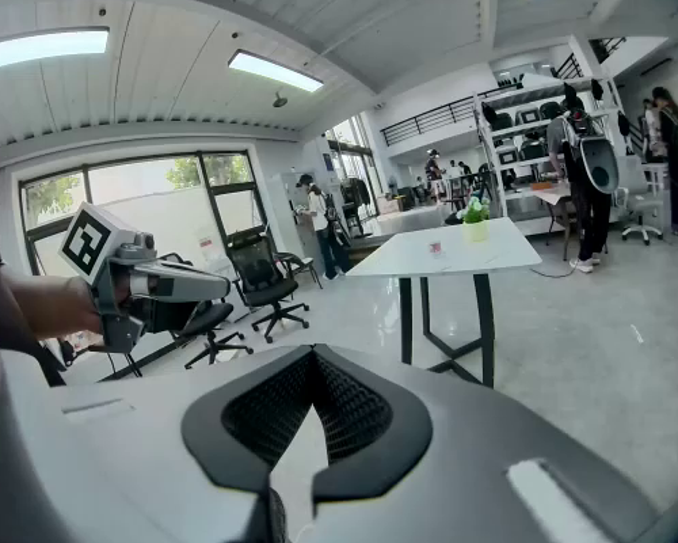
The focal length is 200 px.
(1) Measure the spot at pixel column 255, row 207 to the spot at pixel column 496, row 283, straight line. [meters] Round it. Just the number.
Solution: 3.8
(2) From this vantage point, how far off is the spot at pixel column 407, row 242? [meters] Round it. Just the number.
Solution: 1.1
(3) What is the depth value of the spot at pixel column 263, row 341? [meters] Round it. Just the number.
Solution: 1.9
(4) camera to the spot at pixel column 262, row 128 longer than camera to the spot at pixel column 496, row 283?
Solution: Yes
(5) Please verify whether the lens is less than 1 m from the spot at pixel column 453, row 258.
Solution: Yes
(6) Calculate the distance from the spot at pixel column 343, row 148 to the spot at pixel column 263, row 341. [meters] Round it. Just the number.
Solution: 5.2
